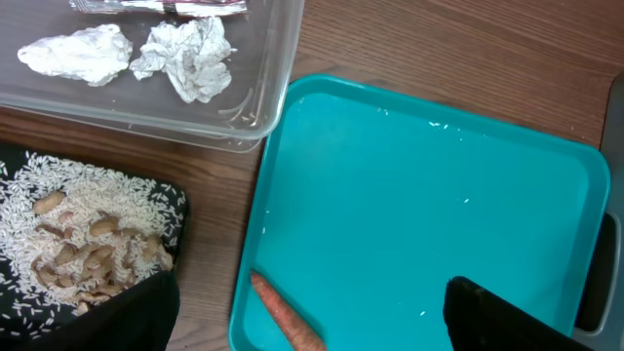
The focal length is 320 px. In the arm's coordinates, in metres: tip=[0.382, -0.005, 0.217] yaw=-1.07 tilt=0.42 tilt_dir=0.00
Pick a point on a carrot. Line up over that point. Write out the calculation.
Carrot: pixel (302, 336)
Where the gripper would land: (265, 191)
Error right in the picture ≈ 0.034 m
Error up in the picture ≈ -0.142 m
Picture right, in the arm's axes = (cos(yaw), sin(yaw)) = (cos(-1.07), sin(-1.07)) = (0.480, -0.877)
Picture up, in the arm's axes = (-sin(yaw), cos(yaw)) = (0.877, 0.480)
Move = error right × picture right + error up × picture up = 0.034 × (0.480, -0.877) + (-0.142) × (0.877, 0.480) = (-0.108, -0.098) m
New position = tip + move = (0.382, -0.005) + (-0.108, -0.098) = (0.274, -0.103) m
Length of the move = √((-0.108)² + (-0.098)²) = 0.146 m
Already lined up (within 0.02 m)? 0.146 ≥ 0.02, so no
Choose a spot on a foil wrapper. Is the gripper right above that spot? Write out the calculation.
Foil wrapper: pixel (88, 55)
Where the gripper would land: (265, 191)
Error right in the picture ≈ -0.134 m
Error up in the picture ≈ 0.111 m
Picture right, in the arm's axes = (cos(yaw), sin(yaw)) = (cos(-1.07), sin(-1.07)) = (0.480, -0.877)
Picture up, in the arm's axes = (-sin(yaw), cos(yaw)) = (0.877, 0.480)
Move = error right × picture right + error up × picture up = -0.134 × (0.480, -0.877) + 0.111 × (0.877, 0.480) = (0.033, 0.171) m
New position = tip + move = (0.382, -0.005) + (0.033, 0.171) = (0.415, 0.166) m
Length of the move = √(0.033² + 0.171²) = 0.174 m
Lined up (within 0.02 m)? 0.174 ≥ 0.02, so no
